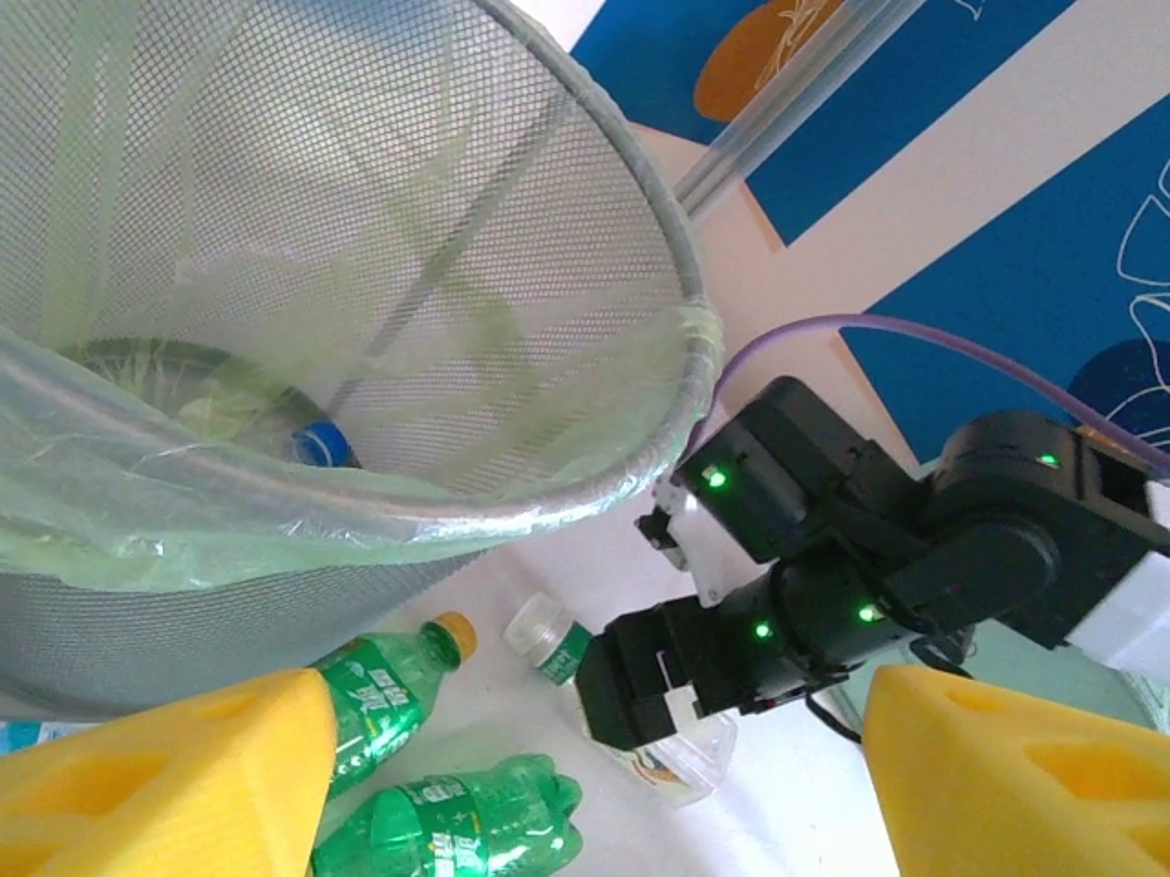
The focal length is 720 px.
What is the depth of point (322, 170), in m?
0.348
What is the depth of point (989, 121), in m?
0.646
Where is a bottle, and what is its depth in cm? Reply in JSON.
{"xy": [494, 823], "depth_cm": 35.3}
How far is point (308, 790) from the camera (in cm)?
8.8
